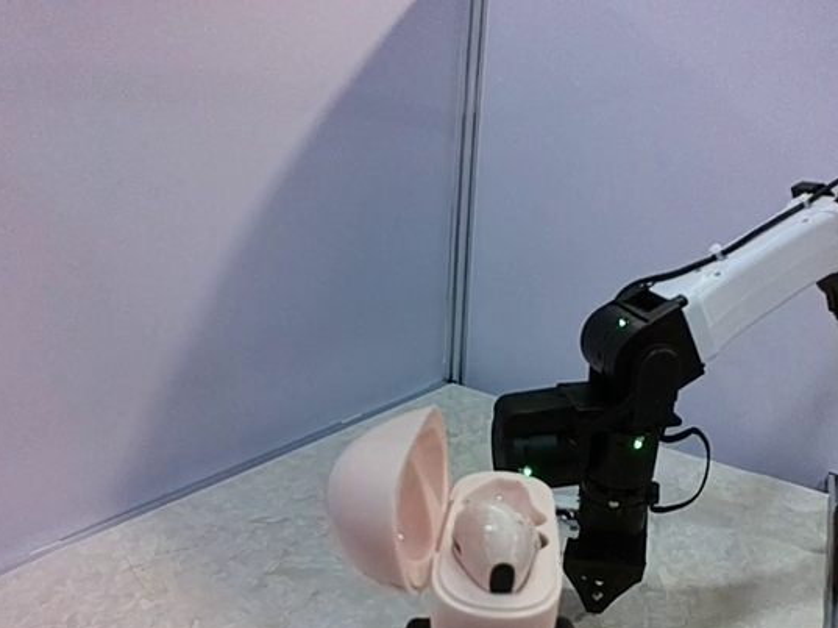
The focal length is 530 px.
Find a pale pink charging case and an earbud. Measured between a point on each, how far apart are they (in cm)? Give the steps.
Pale pink charging case: pixel (392, 500), depth ≈ 7.4 cm
Earbud: pixel (497, 539), depth ≈ 7.7 cm
Gap in the image plane ≈ 1.7 cm
Depth gap = 7.7 − 7.4 = 0.3 cm
Distance = √(gap in the image plane² + depth gap²) = √(1.7² + 0.3²) = 1.7 cm
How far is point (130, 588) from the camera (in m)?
0.417
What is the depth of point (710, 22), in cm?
66.1
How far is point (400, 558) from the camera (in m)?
0.073
